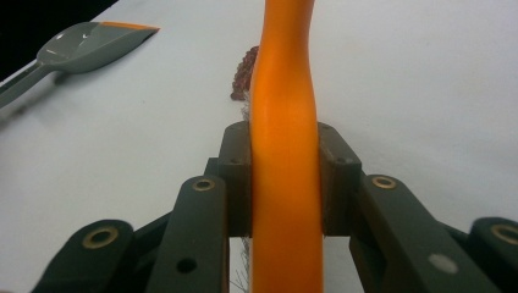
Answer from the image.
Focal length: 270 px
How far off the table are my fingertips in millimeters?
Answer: Approx. 76 millimeters
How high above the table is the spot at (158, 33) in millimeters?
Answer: Approx. 0 millimeters
